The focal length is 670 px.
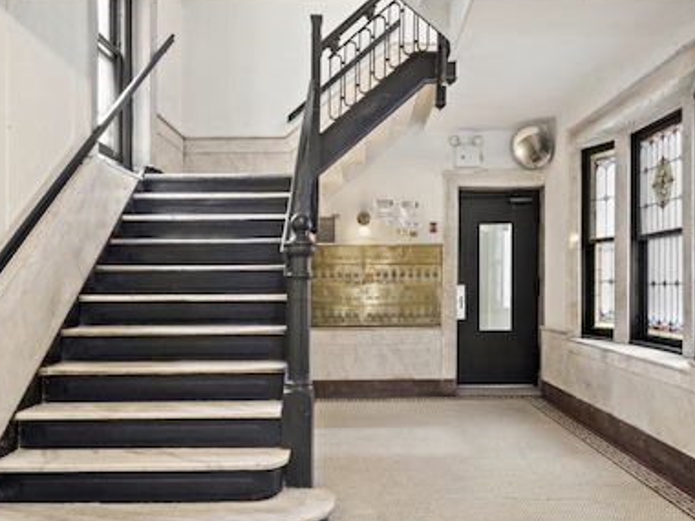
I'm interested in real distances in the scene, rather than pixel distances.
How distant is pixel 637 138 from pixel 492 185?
5.73 feet

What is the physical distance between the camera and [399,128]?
6.31 metres

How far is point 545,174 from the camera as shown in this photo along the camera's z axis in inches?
252

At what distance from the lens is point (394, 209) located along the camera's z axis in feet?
21.2

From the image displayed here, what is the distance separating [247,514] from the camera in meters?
2.70

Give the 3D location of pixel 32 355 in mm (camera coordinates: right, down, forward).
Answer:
(-1552, 468, 3249)

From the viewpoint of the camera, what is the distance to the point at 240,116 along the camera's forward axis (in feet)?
23.3

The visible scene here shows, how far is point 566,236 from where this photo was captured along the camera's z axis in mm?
5826

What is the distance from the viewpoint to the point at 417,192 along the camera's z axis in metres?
6.51

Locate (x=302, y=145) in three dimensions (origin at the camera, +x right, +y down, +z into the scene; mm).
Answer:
(-293, -744, 4331)

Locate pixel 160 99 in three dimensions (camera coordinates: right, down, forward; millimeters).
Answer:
(-1757, -1505, 6231)

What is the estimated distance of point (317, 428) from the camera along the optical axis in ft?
16.4

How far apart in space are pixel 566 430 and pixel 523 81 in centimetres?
259

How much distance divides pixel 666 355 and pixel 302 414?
7.99ft

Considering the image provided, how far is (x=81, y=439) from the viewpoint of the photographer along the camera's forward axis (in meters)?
3.08

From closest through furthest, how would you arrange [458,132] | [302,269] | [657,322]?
[302,269]
[657,322]
[458,132]

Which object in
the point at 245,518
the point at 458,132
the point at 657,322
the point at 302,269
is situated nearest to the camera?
the point at 245,518

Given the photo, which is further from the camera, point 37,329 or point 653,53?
point 653,53

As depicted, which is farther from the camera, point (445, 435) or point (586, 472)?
point (445, 435)

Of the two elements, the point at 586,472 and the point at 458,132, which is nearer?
the point at 586,472

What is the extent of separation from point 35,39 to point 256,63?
388cm

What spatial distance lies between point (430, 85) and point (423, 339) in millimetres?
2455

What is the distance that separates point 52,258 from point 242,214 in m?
1.64
